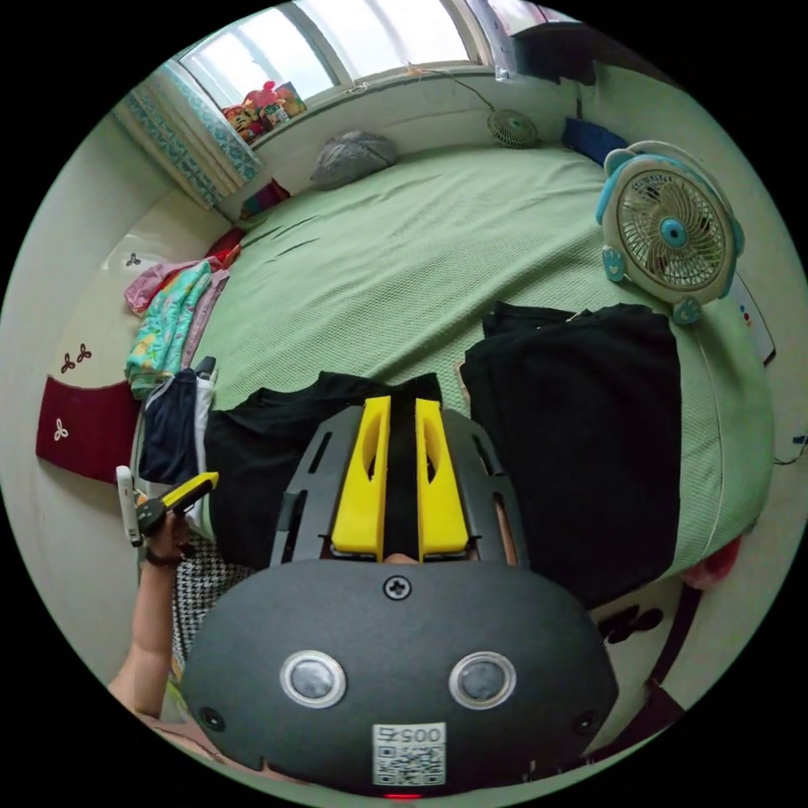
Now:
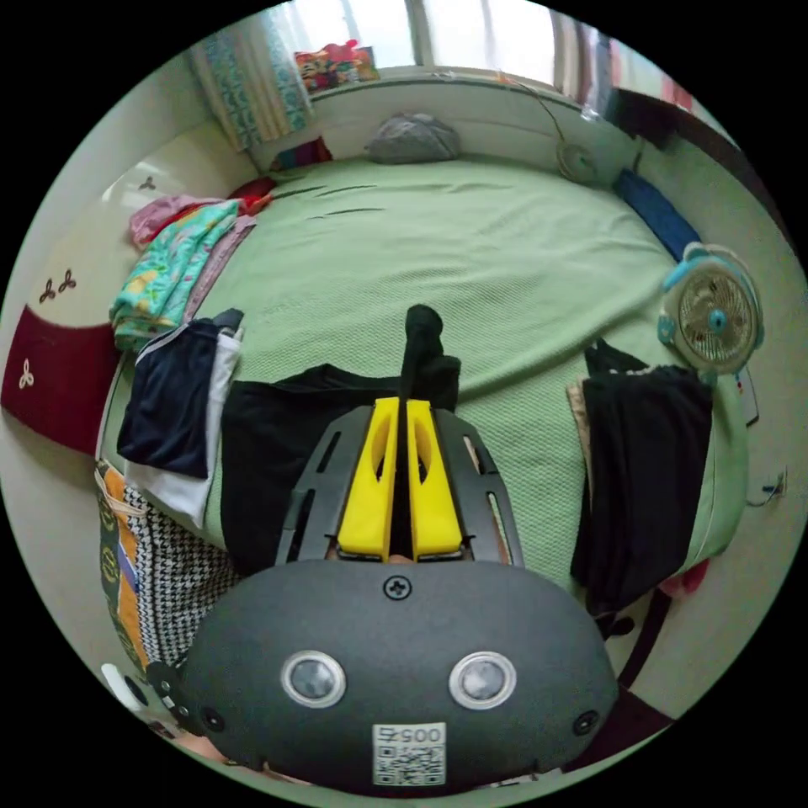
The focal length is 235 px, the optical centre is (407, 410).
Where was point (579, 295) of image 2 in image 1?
[489, 261]
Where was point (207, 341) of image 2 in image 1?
[188, 385]
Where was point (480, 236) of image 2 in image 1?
[392, 238]
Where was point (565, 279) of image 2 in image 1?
[474, 249]
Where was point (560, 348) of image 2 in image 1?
[447, 324]
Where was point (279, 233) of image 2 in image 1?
[244, 281]
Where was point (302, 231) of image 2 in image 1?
[259, 277]
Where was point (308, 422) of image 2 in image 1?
[252, 435]
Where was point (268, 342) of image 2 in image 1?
[231, 378]
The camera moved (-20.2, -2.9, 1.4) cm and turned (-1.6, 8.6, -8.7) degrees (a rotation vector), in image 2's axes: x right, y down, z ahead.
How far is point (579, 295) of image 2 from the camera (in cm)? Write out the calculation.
In image 1: (489, 261)
Lens distortion: too large to triangulate
Estimated depth: about 35.0 cm
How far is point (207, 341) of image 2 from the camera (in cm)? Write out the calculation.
In image 1: (188, 385)
Lens distortion: too large to triangulate
Estimated depth: about 30.4 cm
